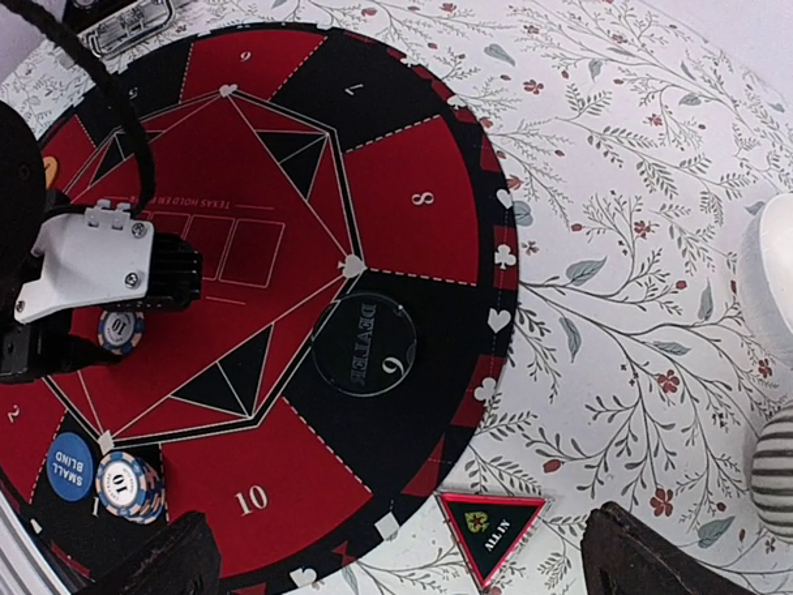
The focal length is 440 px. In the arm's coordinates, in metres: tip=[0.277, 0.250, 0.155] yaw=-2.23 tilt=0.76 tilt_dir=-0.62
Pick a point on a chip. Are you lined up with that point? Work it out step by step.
Chip: at (119, 329)
Going straight down, the gripper lands at: (409, 488)
Offset right in the picture ≈ -0.187 m
Offset up in the picture ≈ 0.093 m
Picture right, in the arm's axes = (cos(yaw), sin(yaw)) = (cos(-2.23), sin(-2.23)) = (-0.612, -0.790)
Picture up, in the arm's axes = (-sin(yaw), cos(yaw)) = (0.790, -0.612)
Move = offset right · picture right + offset up · picture up = -0.187 · (-0.612, -0.790) + 0.093 · (0.790, -0.612) = (0.188, 0.091) m
Goal = tip + move = (0.277, 0.250) + (0.188, 0.091) = (0.465, 0.341) m
Distance to move = √(0.188² + 0.091²) = 0.209 m
Lined up (within 0.02 m)? 0.209 ≥ 0.02, so no
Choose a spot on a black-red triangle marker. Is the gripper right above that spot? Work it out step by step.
Black-red triangle marker: at (489, 525)
Going straight down, the gripper lands at: (409, 488)
Offset right in the picture ≈ 0.043 m
Offset up in the picture ≈ -0.023 m
Picture right, in the arm's axes = (cos(yaw), sin(yaw)) = (cos(-2.23), sin(-2.23)) = (-0.612, -0.790)
Picture up, in the arm's axes = (-sin(yaw), cos(yaw)) = (0.790, -0.612)
Move = offset right · picture right + offset up · picture up = 0.043 · (-0.612, -0.790) + (-0.023) · (0.790, -0.612) = (-0.044, -0.020) m
Goal = tip + move = (0.277, 0.250) + (-0.044, -0.020) = (0.233, 0.230) m
Distance to move = √((-0.044)² + (-0.020)²) = 0.048 m
Lined up (within 0.02 m)? 0.048 ≥ 0.02, so no
